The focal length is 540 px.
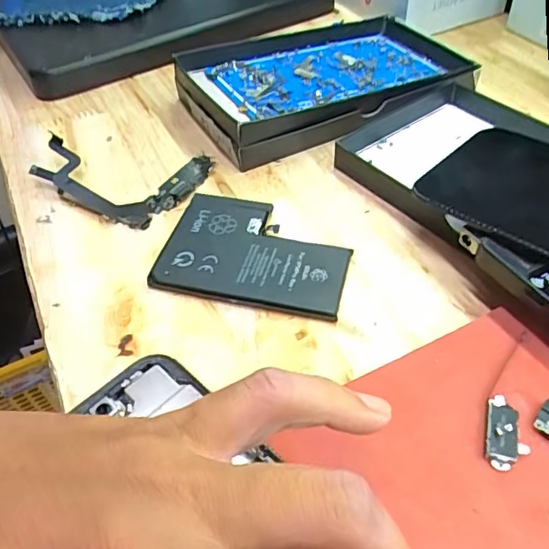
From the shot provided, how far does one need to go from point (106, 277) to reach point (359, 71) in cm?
20.9

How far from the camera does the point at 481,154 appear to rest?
25.4cm

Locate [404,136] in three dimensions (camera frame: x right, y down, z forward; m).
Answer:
(0.076, -0.081, 0.318)

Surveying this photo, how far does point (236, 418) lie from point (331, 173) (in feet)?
0.637

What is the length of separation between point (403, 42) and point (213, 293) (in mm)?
252

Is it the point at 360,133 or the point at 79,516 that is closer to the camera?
the point at 79,516

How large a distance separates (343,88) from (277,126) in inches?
2.51

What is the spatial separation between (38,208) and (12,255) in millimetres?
664

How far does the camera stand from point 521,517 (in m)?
0.172

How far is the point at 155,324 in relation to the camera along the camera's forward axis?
241 millimetres

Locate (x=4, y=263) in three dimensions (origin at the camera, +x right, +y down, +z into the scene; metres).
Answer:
(-0.453, -0.018, 0.901)

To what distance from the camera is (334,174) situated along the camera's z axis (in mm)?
304

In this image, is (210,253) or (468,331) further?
(210,253)

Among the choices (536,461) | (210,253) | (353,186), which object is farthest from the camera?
(353,186)

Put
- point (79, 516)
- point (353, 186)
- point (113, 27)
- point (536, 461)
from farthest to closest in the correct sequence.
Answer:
point (113, 27) → point (353, 186) → point (536, 461) → point (79, 516)

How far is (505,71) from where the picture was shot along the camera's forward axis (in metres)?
0.367

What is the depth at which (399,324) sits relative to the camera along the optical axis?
234 mm

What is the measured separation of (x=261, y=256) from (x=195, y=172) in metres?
0.082

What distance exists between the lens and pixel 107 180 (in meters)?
0.317

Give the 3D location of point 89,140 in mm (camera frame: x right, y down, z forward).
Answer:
(-118, -85, 343)

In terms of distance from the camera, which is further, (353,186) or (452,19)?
(452,19)

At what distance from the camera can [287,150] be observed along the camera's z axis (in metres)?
0.311

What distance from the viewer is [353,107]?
0.307m
